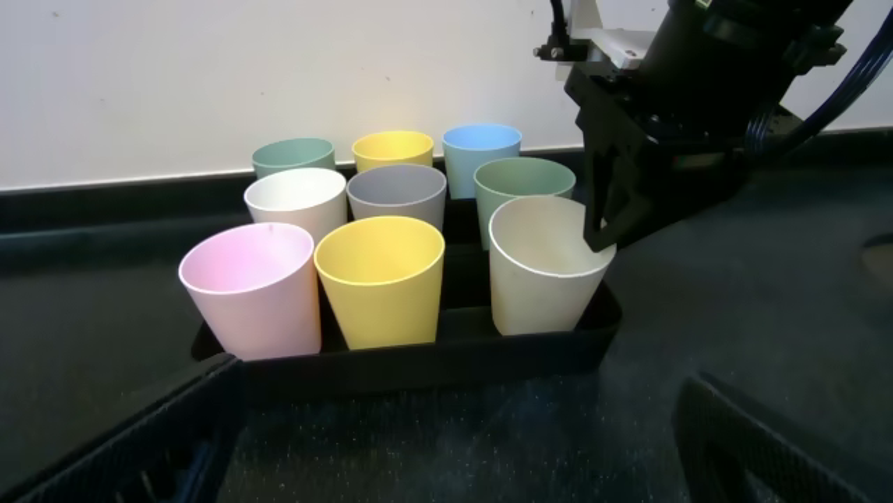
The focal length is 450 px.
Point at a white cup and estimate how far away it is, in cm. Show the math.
Pixel: (550, 239)
Endpoints: (550, 195), (555, 331)
Size in the image = sqrt((555 - 550)**2 + (331 - 195)**2) = 136 px
Real size ~ 8.3 cm
Distance = focal length * real size / size in the image = 450 * 8.3 / 136 = 27.5 cm
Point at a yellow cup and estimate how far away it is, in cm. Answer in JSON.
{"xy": [380, 253], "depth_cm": 29.8}
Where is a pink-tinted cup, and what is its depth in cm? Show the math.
Pixel: (246, 270)
Endpoints: (243, 227), (255, 358)
Size in the image = sqrt((255 - 243)**2 + (358 - 227)**2) = 132 px
Real size ~ 8.2 cm
Distance = focal length * real size / size in the image = 450 * 8.2 / 132 = 28.0 cm
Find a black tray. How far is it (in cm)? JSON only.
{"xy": [472, 355], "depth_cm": 26.5}
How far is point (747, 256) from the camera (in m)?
0.39
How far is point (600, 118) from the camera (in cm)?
20.0
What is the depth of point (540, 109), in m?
0.47
